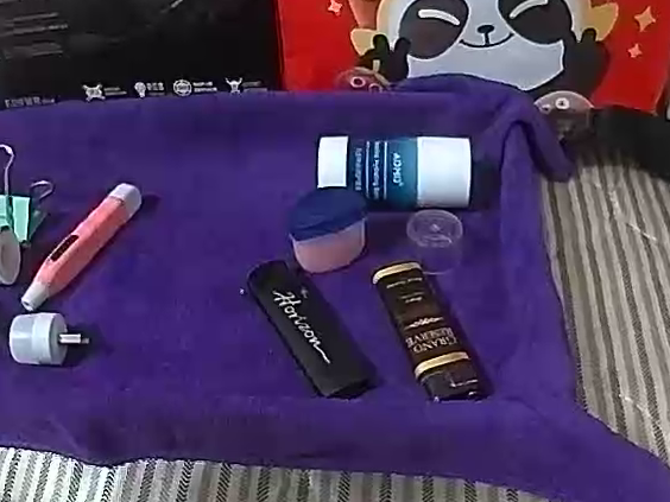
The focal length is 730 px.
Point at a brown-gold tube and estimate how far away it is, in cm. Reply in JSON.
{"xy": [430, 331], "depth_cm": 30.4}
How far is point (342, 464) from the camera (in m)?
0.27
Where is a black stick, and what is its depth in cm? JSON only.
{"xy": [308, 331], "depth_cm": 30.3}
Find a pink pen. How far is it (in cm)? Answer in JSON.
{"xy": [83, 248], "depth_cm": 33.6}
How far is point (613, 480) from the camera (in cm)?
24.9
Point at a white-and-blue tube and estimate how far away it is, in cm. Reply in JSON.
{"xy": [394, 171], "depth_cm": 34.6}
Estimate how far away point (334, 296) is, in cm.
33.1
